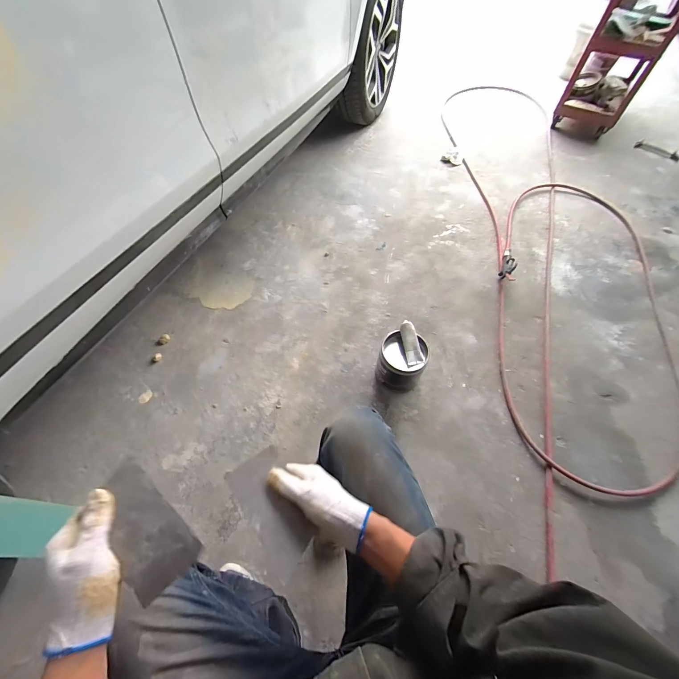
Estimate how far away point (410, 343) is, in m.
0.927
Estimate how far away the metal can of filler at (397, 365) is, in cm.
99.8
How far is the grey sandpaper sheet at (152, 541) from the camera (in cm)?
34.8
